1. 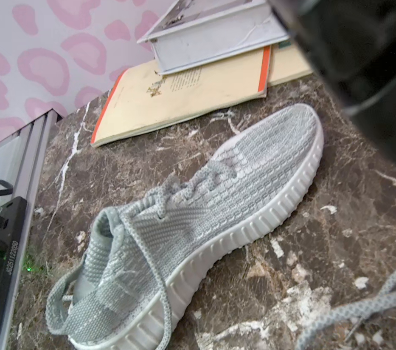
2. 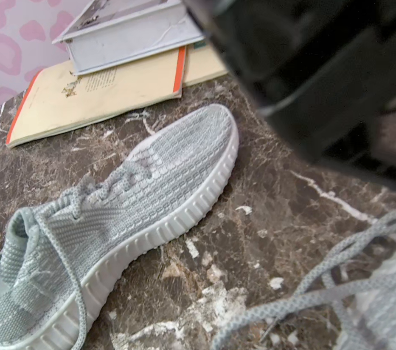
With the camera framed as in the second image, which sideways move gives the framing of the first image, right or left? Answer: Left
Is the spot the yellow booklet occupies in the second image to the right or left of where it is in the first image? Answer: Left
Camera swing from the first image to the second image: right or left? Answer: Right
